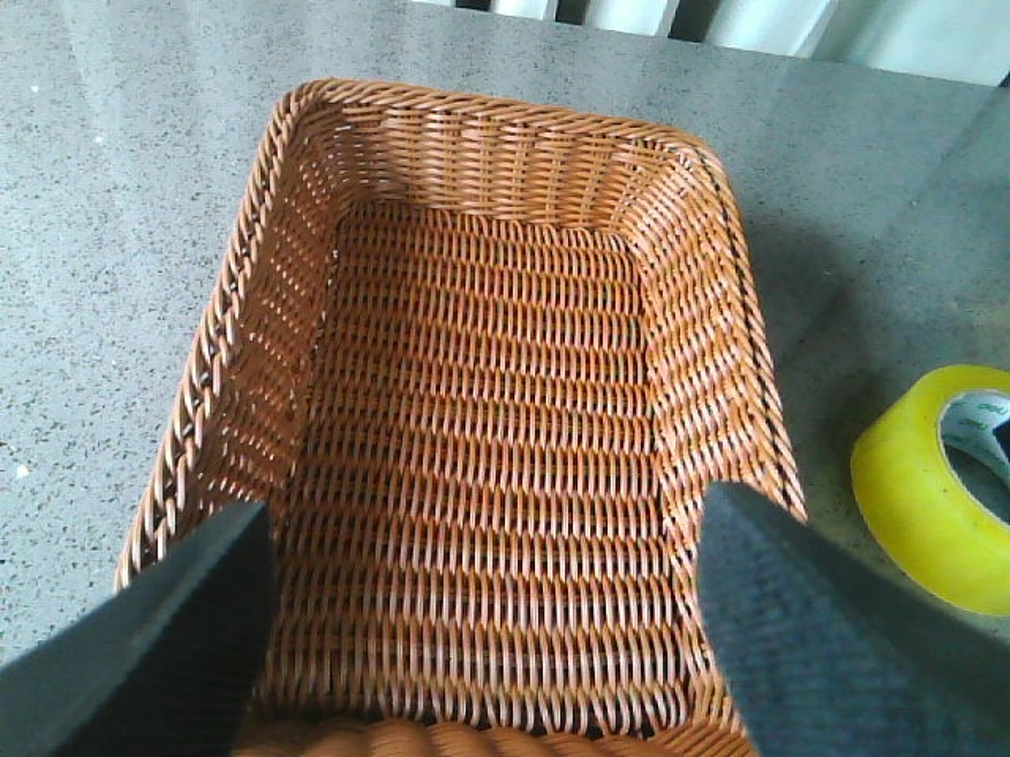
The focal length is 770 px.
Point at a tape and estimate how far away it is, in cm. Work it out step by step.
Pixel: (927, 521)
Opposite edges: (930, 372), (930, 590)
Size in pixels = 590 - 372 = 218 px
Physical size ≈ 10.4 cm
Depth = focal length * physical size / size in pixels = 770 * 10.4 / 218 = 36.7 cm
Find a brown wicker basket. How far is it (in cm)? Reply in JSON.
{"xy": [482, 366], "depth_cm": 39.1}
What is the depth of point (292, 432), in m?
0.349
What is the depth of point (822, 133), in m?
0.590
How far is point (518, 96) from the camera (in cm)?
55.6
